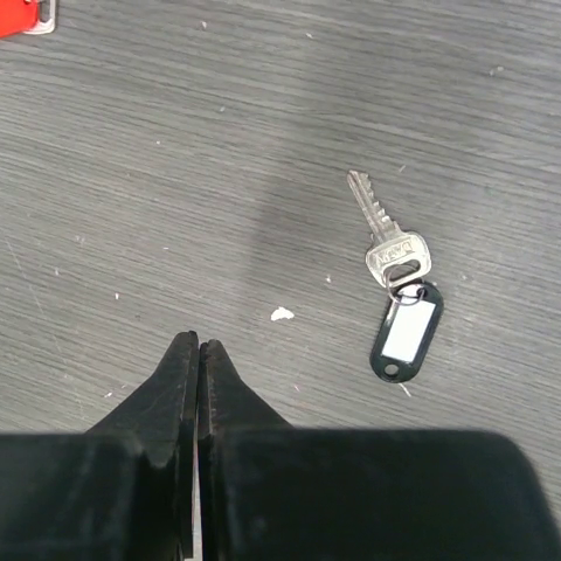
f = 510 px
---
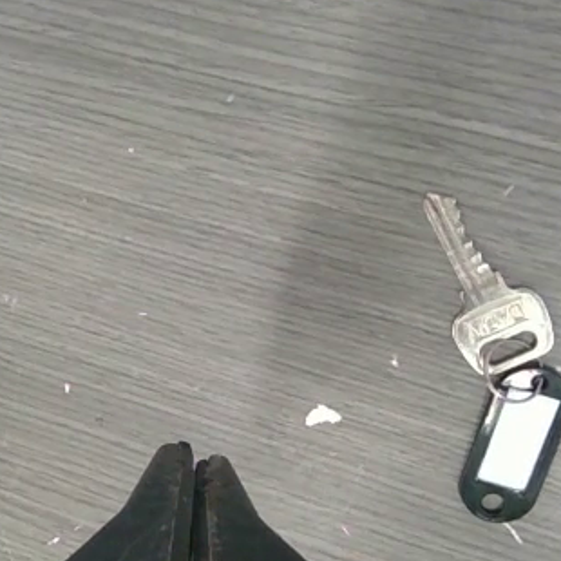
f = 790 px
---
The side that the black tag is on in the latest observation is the right.
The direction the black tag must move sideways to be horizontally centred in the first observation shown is left.
